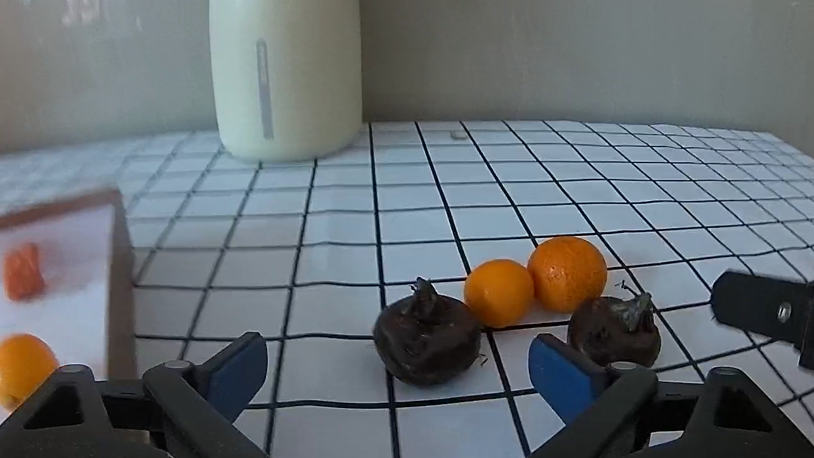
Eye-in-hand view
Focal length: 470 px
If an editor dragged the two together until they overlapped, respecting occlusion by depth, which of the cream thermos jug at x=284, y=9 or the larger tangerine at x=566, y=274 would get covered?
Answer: the cream thermos jug
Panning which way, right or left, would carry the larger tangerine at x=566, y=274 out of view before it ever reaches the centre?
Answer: left
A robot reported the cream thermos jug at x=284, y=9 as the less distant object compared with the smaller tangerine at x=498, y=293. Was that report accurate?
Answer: no
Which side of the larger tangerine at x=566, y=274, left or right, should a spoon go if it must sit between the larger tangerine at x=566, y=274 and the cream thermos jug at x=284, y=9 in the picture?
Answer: left
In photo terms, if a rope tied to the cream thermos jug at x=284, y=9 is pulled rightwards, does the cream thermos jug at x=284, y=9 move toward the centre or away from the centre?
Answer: toward the centre
